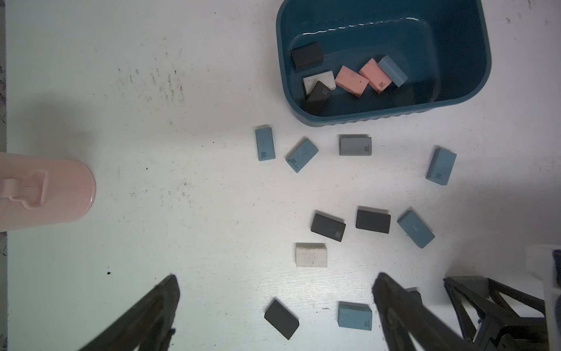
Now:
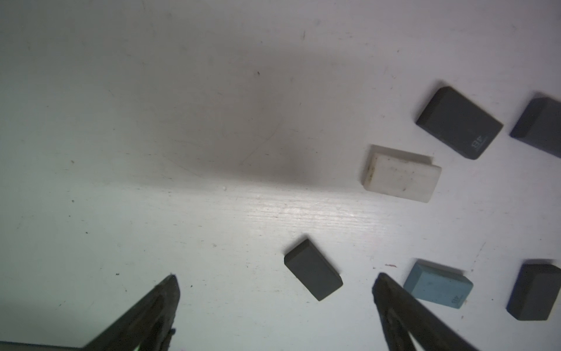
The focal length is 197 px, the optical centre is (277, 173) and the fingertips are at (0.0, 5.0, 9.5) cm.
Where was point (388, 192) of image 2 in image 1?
[306, 265]
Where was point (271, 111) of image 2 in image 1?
[245, 236]
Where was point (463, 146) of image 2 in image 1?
[332, 237]
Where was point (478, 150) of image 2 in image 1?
[339, 237]
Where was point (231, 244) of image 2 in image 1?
[235, 311]
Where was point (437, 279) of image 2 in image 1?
[350, 311]
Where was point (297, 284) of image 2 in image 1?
[275, 331]
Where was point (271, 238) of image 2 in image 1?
[256, 303]
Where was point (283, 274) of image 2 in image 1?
[266, 326]
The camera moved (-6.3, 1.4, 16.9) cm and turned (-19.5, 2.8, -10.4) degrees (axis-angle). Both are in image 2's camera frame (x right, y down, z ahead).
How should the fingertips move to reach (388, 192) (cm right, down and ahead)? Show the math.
Match in image 1: (306, 265)
Lens distortion: small
Corrected for the turn = (306, 265) rotated by (19.5, -2.8, 10.4) degrees = (284, 195)
Disparity in x = 284 - 388 = -104 px
Pixels from centre = 284 - 277 = 7 px
Depth = (focal length × move right - pixels from centre × move ahead) / disparity = (197 × (-6.3) - 7 × 16.9) / (-104) = (-1241.1 - 118.3) / (-104) = -1359.4 / (-104) = 13.1 cm
Right of the camera = (x - centre x) × depth / focal length = (388 - 277) × 13.1 / 197 = 7.4 cm
Down from the camera = (y - centre y) × depth / focal length = (192 - 173) × 13.1 / 197 = 1.3 cm
From the fingertips = (right, down, depth) - fingertips = (7.4, 1.3, 13.1) - (0.0, 5.0, 9.5) = (7.4, -3.7, 3.6) cm
If I closed now, would that point be between the fingertips? no
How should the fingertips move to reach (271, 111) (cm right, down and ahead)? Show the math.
Match in image 1: (245, 236)
Lens distortion: small, but non-square pixels can throw off triangulation
Estimated depth ≈ 13.1 cm
Right of the camera ≈ -0.4 cm
Down from the camera ≈ -3.9 cm
From the fingertips = (right, down, depth) - fingertips = (-0.4, -3.9, 13.1) - (0.0, 5.0, 9.5) = (-0.4, -8.9, 3.6) cm
If I closed now, would that point be between the fingertips? no
